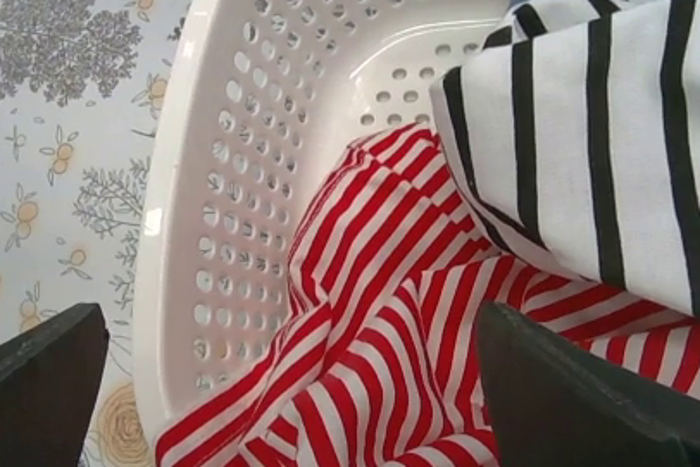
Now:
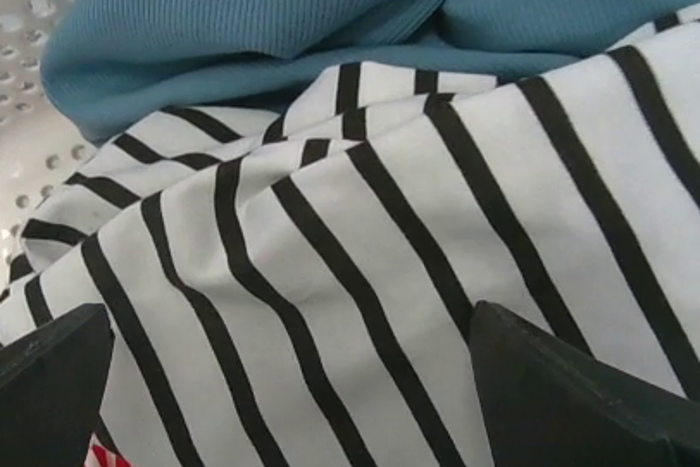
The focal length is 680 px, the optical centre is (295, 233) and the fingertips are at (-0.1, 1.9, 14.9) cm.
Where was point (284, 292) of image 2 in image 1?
out of view
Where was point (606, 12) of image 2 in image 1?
out of view
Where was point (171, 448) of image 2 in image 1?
[594, 230]
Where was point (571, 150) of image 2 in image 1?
out of view
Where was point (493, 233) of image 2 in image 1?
out of view
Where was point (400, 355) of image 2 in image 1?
out of view
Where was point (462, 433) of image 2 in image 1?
out of view
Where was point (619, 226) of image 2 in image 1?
out of view
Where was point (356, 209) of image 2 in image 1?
out of view
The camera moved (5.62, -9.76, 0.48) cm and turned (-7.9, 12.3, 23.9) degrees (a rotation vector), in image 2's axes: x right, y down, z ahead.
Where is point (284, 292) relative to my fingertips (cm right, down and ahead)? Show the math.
In image 1: out of view, so can't triangulate
Depth ~ 15.1 cm
Right of the camera = (x - centre x) * depth / focal length = (284 - 295) * 15.1 / 680 = -0.2 cm
Down from the camera = (y - centre y) * depth / focal length = (292 - 233) * 15.1 / 680 = 1.3 cm
Offset = (right, down, depth) - fingertips = (-0.2, 1.3, 15.1) - (-0.1, 1.9, 14.9) = (-0.1, -0.6, 0.2) cm
Would the fingertips close on that exact spot? maybe
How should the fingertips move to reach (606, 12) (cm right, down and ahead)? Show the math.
In image 1: out of view, so can't triangulate
Depth ~ 16.0 cm
Right of the camera = (x - centre x) * depth / focal length = (606 - 295) * 16.0 / 680 = 7.3 cm
Down from the camera = (y - centre y) * depth / focal length = (12 - 233) * 16.0 / 680 = -5.2 cm
Offset = (right, down, depth) - fingertips = (7.3, -5.2, 16.0) - (-0.1, 1.9, 14.9) = (7.4, -7.1, 1.1) cm
Would the fingertips close on that exact spot? no
